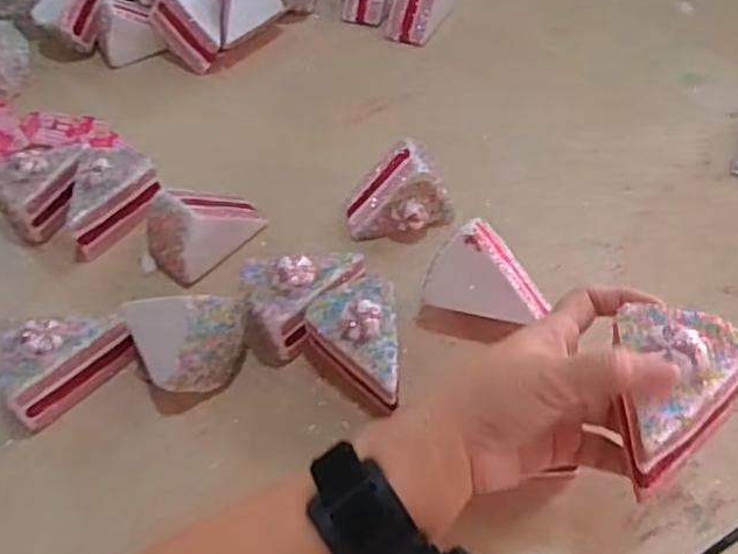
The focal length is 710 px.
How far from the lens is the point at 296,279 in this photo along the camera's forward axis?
1.667 feet

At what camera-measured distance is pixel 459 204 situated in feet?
1.986

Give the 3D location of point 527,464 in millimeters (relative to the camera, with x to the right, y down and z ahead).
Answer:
(79, 91, 363)

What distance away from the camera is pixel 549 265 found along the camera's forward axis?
55.8 centimetres

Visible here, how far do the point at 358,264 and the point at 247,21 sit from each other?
1.199 ft

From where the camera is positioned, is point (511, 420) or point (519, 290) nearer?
point (511, 420)

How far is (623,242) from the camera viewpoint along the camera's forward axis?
22.36 inches

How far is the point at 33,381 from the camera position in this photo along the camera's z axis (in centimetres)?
49.4

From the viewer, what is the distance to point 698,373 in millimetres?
332

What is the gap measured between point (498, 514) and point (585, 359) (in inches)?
6.62

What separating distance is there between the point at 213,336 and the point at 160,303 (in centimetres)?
4.3

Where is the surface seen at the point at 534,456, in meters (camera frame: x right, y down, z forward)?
(0.083, 0.088, 0.366)

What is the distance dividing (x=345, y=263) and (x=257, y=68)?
0.349 metres

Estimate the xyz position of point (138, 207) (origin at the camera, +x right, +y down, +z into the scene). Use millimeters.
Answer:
(-195, -62, 612)

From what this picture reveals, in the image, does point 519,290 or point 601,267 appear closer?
point 519,290

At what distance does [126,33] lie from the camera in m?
0.751

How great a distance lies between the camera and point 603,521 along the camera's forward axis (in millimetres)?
447

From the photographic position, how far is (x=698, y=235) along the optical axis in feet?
1.849

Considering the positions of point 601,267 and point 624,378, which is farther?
point 601,267

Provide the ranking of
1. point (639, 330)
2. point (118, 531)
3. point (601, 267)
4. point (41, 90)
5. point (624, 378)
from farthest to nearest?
1. point (41, 90)
2. point (601, 267)
3. point (118, 531)
4. point (639, 330)
5. point (624, 378)

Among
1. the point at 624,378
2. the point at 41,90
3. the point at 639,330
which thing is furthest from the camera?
the point at 41,90

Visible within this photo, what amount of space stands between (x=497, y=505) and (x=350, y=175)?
1.050ft

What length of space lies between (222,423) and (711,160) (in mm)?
463
